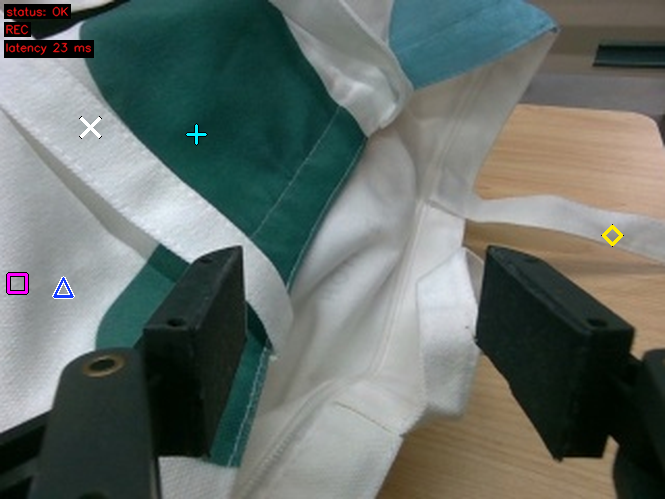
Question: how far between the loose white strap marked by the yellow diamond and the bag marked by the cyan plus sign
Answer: About 10.1 in

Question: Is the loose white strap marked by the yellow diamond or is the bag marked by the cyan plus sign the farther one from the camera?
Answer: The loose white strap

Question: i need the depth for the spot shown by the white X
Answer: About 6.6 in

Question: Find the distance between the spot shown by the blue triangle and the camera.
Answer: About 6.5 in

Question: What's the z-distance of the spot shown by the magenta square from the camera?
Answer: About 6.1 in

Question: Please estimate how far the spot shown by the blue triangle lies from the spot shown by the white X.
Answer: About 2.4 in

